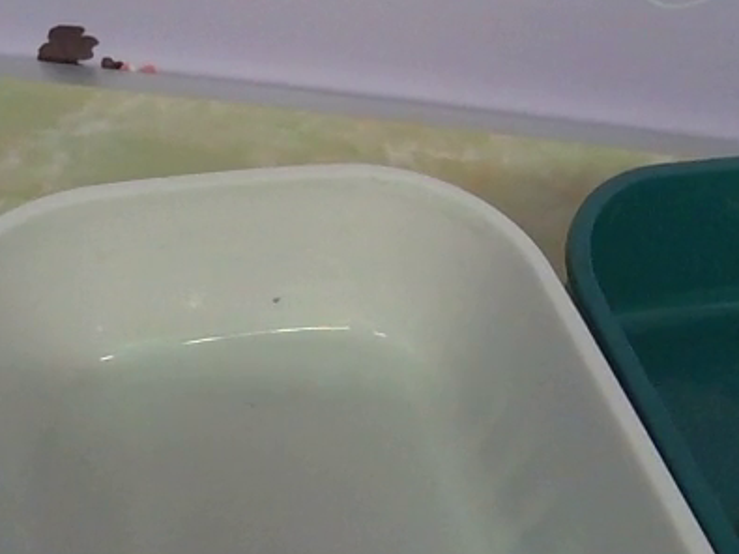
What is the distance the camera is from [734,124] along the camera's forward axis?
398 millimetres

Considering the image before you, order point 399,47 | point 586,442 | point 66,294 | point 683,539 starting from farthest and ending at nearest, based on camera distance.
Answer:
point 399,47 → point 66,294 → point 586,442 → point 683,539

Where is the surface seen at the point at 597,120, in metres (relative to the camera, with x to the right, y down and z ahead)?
(0.113, -0.077, 0.391)

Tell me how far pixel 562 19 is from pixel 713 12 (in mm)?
66

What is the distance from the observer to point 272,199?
21.5 centimetres

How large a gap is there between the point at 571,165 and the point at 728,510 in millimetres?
164

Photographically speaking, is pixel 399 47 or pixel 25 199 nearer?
pixel 25 199

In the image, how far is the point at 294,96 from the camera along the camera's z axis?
363 millimetres

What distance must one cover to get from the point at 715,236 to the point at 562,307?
0.099 m

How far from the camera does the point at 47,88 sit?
32.3 cm

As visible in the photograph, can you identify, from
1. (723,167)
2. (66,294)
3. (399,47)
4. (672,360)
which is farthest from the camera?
(399,47)

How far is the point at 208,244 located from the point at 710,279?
181mm

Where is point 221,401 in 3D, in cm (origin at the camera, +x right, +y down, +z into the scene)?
(-4.7, 3.9, 22.7)

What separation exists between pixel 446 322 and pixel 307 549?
0.081 meters

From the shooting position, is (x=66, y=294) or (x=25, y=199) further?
(x=25, y=199)

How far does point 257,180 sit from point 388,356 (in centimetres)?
7.5

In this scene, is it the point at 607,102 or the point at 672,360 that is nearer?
the point at 672,360

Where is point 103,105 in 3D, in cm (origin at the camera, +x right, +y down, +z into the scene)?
(-11.8, -7.6, 32.1)

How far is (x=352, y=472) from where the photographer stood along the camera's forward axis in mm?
220

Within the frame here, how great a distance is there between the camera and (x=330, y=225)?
0.739 feet

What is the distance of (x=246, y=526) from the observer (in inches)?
7.99

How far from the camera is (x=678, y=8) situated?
35.4 cm

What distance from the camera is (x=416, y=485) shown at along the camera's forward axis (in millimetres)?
221
